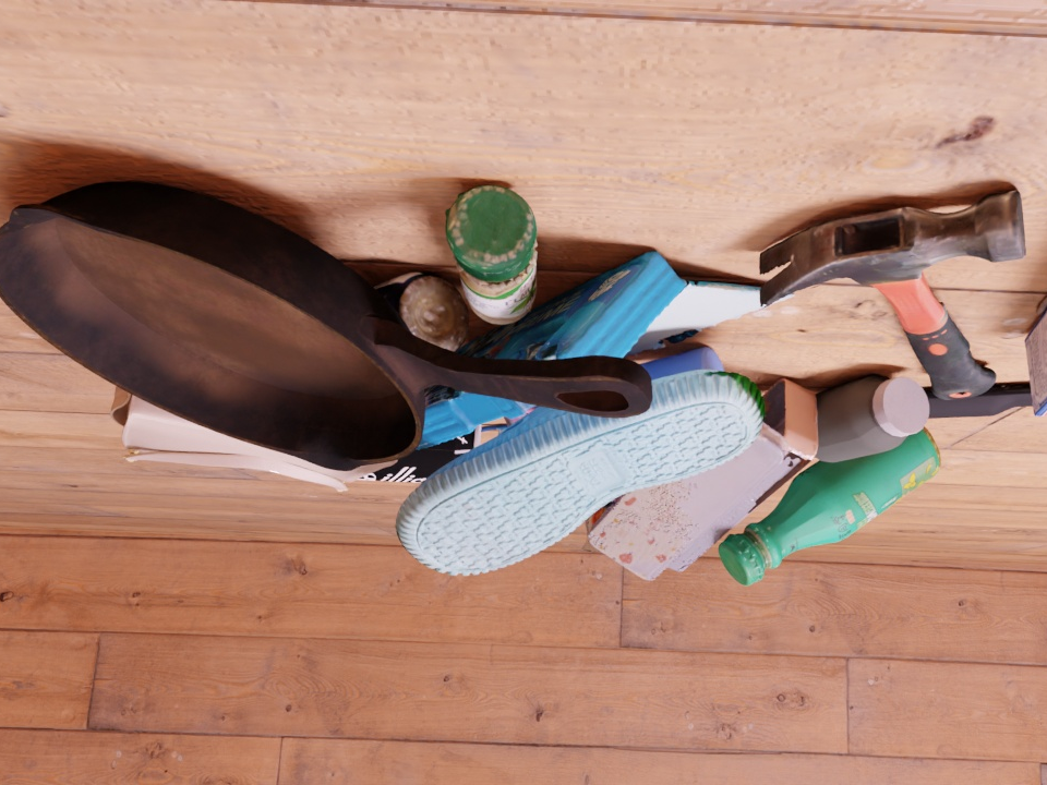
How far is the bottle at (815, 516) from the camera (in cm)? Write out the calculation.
Edges: (727, 570), (931, 434)
Physical size: about 21.2 cm
Apparent size = sqrt((931 - 727)^2 + (570 - 434)^2) = 245 px
Focal length: about 1000 px
Depth = focal length * physical size / apparent size = 1000 * 21.2 / 245 = 86.5 cm
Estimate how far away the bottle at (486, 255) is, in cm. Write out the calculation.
Edges: (492, 184), (492, 324)
Physical size: about 7.0 cm
Apparent size = 324 - 184 = 140 px
Depth = focal length * physical size / apparent size = 1000 * 7.0 / 140 = 50.0 cm
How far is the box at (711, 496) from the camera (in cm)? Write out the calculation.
Edges: (599, 551), (814, 392)
Physical size: about 22.3 cm
Apparent size = sqrt((814 - 599)^2 + (551 - 392)^2) = 267 px
Depth = focal length * physical size / apparent size = 1000 * 22.3 / 267 = 83.5 cm
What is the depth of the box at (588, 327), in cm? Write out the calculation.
Edges: (419, 443), (760, 288)
Physical size: about 23.6 cm
Apparent size = sqrt((760 - 419)^2 + (443 - 288)^2) = 375 px
Depth = focal length * physical size / apparent size = 1000 * 23.6 / 375 = 62.9 cm
